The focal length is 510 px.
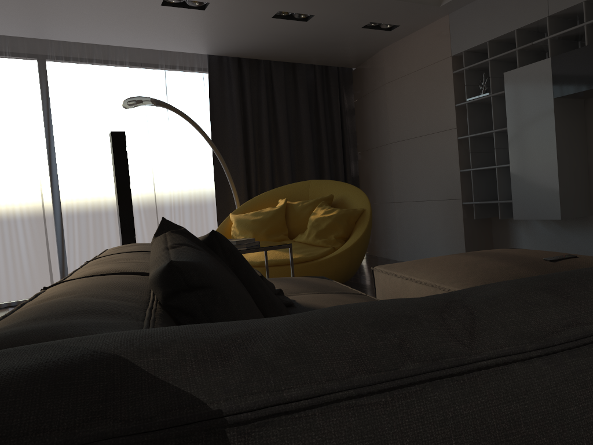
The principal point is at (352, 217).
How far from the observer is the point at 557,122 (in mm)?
4041

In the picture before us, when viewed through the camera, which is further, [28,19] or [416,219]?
[416,219]

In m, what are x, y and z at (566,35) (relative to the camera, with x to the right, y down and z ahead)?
(1.66, -1.41, 3.95)

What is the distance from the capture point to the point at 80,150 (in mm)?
5318

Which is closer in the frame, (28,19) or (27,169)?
(28,19)

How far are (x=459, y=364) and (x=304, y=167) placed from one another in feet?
20.1

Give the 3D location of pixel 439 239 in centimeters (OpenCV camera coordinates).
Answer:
(92, 23, 537)

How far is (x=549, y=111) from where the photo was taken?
160 inches

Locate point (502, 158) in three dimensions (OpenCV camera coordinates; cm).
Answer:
(137, -54, 463)

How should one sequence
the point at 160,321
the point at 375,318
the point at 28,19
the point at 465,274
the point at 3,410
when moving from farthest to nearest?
the point at 28,19 → the point at 465,274 → the point at 160,321 → the point at 375,318 → the point at 3,410

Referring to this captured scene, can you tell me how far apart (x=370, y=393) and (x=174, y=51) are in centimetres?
620

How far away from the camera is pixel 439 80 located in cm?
515

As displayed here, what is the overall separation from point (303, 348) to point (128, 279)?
83cm

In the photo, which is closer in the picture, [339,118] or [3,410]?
[3,410]

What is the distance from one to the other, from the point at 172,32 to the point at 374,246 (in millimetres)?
3486

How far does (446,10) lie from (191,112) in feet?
10.2

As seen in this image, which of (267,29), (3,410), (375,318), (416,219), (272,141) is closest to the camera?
(3,410)

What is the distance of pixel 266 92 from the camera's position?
616 cm

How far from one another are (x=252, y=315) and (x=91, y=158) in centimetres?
516

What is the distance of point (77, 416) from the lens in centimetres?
37

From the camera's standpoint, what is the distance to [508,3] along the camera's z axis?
4.31 m

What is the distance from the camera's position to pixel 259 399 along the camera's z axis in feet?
1.31

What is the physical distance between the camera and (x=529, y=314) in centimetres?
54
